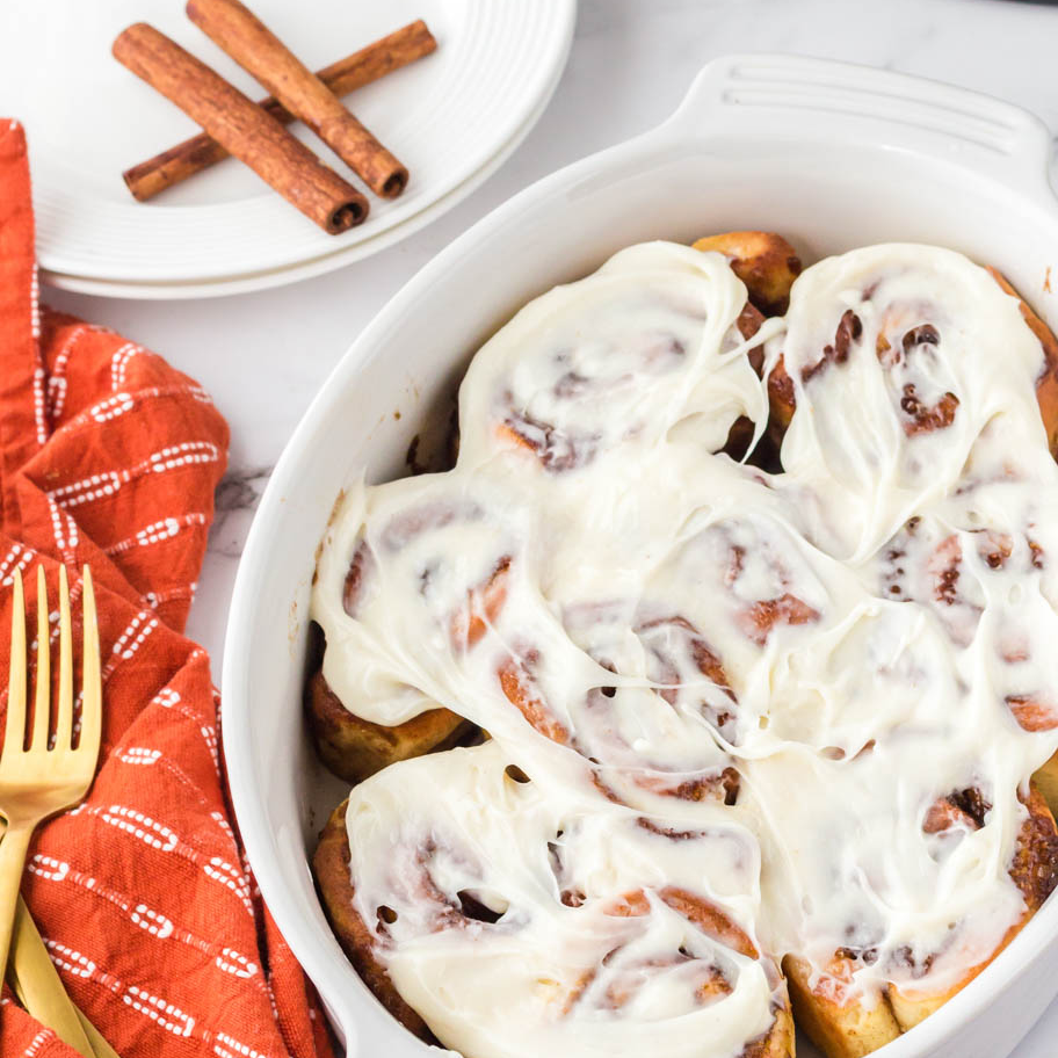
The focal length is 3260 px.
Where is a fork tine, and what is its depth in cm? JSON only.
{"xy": [65, 666], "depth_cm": 79.2}
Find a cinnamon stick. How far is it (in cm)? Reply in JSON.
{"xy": [331, 77], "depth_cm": 91.5}
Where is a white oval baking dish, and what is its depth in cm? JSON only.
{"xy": [415, 359], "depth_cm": 78.7}
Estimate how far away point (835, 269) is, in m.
0.80
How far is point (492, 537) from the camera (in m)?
0.77
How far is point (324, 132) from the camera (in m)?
0.89
